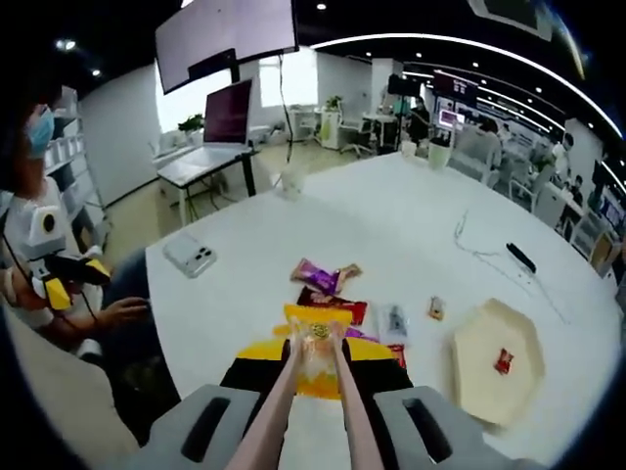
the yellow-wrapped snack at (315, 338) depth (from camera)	13 cm
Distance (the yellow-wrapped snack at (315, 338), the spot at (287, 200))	45 cm
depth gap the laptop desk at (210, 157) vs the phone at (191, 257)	23 cm
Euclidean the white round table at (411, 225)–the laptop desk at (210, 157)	64 cm
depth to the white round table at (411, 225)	44 cm
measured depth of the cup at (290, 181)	51 cm
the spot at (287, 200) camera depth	54 cm
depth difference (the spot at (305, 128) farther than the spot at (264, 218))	354 cm
